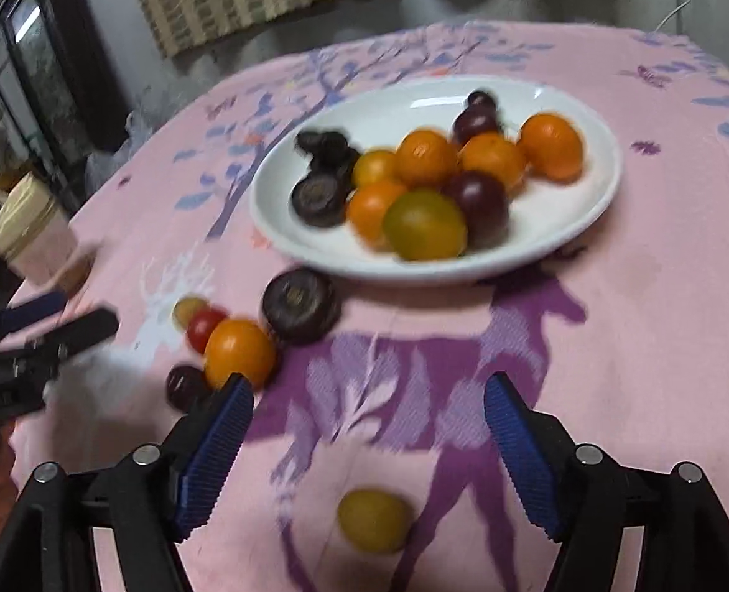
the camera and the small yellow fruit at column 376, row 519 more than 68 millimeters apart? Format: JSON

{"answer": true}

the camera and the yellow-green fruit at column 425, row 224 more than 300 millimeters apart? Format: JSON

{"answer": false}

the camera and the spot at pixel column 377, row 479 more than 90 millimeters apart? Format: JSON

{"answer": true}

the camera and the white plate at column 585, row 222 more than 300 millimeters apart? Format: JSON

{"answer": false}

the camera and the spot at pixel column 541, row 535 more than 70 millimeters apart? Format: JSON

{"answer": true}

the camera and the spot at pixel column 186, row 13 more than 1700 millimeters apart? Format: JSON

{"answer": false}

